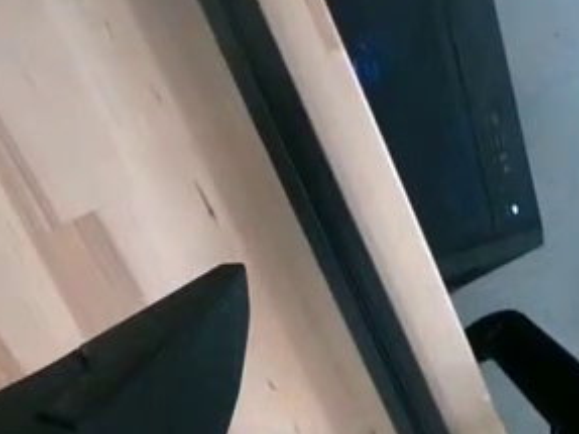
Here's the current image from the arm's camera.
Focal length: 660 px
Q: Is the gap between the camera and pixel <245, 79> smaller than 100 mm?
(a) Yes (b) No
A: (b) No
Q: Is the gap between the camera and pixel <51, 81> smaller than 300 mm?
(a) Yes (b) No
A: (a) Yes
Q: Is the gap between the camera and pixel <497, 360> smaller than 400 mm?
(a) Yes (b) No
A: (a) Yes
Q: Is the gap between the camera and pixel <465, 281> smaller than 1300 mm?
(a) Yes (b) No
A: (a) Yes
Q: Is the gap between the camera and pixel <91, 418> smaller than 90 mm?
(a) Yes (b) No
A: (a) Yes
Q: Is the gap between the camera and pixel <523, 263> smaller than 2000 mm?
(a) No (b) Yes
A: (b) Yes
